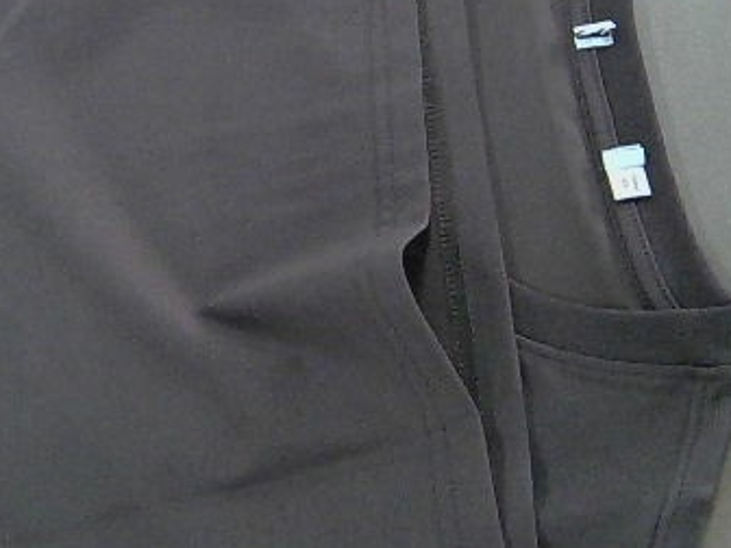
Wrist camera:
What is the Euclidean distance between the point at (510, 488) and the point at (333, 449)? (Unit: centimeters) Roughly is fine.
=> 6 cm
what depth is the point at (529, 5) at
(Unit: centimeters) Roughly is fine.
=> 38 cm
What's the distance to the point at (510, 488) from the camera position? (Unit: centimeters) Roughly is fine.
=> 34 cm
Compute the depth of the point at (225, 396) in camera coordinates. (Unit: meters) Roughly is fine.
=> 0.38 m
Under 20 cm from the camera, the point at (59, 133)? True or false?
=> false
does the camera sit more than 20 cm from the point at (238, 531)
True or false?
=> true
